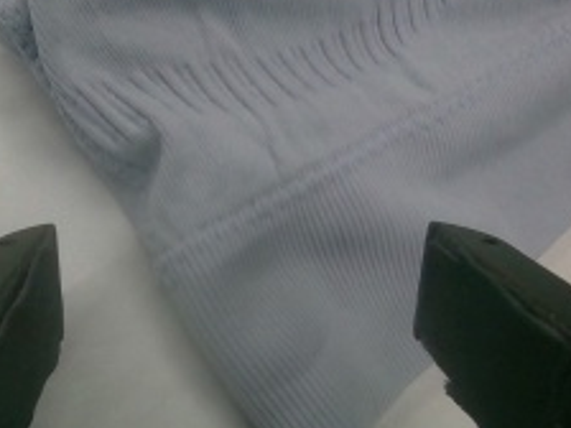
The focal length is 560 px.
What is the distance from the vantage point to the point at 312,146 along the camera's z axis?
0.134 meters

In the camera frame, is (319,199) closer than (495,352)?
No

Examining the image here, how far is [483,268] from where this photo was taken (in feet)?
0.286

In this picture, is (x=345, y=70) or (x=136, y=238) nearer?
(x=136, y=238)

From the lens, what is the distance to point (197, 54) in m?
0.133

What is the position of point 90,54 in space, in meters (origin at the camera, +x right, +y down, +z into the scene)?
(-0.042, -0.035, 0.116)

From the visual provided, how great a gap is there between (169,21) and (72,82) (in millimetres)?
32

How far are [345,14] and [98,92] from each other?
8.6 centimetres

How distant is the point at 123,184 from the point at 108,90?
0.021 meters

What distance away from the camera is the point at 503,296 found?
0.082 m

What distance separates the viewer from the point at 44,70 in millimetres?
113

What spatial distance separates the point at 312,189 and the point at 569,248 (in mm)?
102

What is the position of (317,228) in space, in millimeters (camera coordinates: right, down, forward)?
(7, 3, 126)

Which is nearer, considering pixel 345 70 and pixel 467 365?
pixel 467 365

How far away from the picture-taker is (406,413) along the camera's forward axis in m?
0.136

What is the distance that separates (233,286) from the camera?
4.18 inches

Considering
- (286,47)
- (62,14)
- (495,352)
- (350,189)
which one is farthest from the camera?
(286,47)

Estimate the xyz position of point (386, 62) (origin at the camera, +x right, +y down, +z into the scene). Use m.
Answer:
(0.029, -0.045, 0.174)

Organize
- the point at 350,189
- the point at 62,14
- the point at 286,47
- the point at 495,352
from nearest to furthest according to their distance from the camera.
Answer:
1. the point at 495,352
2. the point at 62,14
3. the point at 350,189
4. the point at 286,47

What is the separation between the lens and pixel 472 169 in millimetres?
178

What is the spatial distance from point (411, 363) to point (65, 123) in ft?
0.322

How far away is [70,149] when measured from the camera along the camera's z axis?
0.426 ft

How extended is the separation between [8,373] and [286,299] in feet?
0.193
